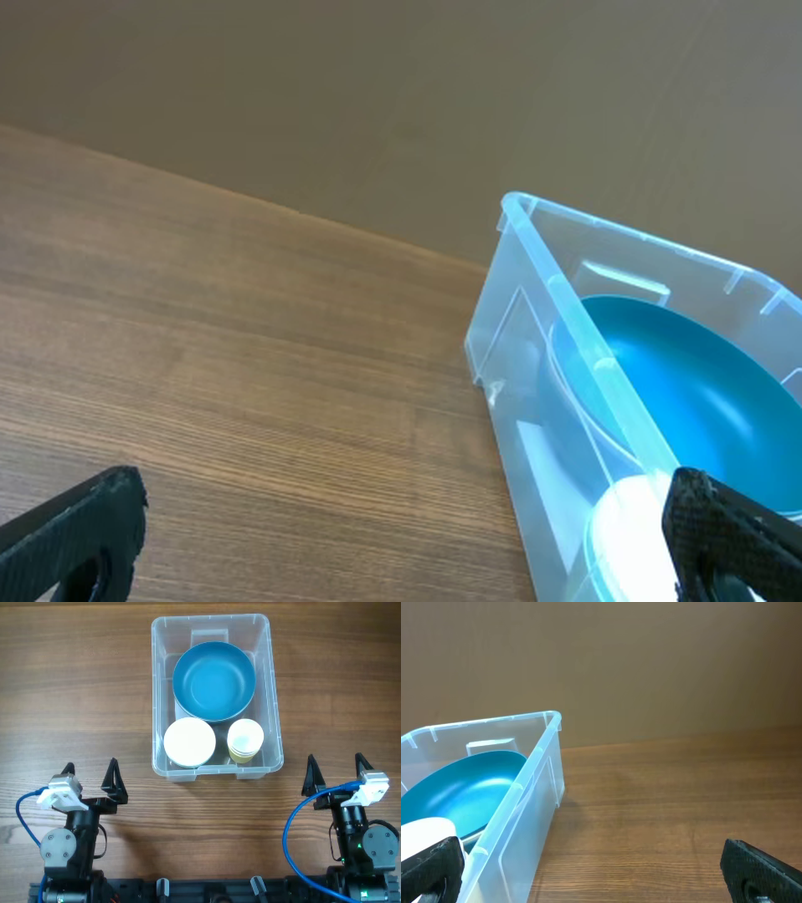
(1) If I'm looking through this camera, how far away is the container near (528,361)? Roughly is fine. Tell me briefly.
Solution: It's about 35 centimeters away.
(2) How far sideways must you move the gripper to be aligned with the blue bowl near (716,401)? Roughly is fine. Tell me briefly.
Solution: I'd say 25 centimeters right.
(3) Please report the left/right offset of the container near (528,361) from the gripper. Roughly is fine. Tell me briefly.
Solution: Close to 8 centimeters right.
